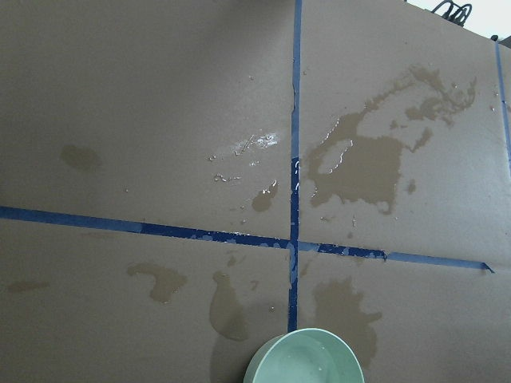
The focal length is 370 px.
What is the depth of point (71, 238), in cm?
32.0
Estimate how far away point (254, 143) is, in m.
0.412
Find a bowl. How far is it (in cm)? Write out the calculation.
Location: (311, 355)
Edges: (254, 355), (354, 355)
Size in pixels = 354 - 254 = 100 px
True size ≈ 9.7 cm
Depth = focal length * true size / size in pixels = 370 * 9.7 / 100 = 35.9 cm
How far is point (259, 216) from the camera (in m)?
0.396
